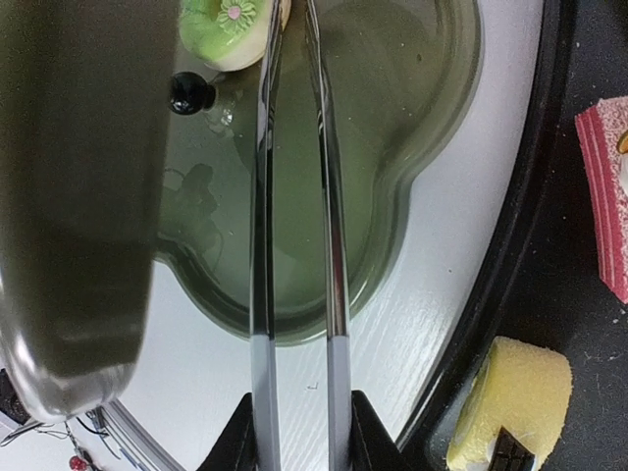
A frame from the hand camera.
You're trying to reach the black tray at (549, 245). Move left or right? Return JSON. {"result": "right"}
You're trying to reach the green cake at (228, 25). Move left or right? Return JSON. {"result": "left"}
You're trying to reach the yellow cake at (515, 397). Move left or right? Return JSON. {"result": "right"}
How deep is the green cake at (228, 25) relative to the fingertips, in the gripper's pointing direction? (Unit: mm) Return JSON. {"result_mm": 109}
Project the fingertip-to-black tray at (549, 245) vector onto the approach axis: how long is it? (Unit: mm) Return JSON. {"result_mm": 37}
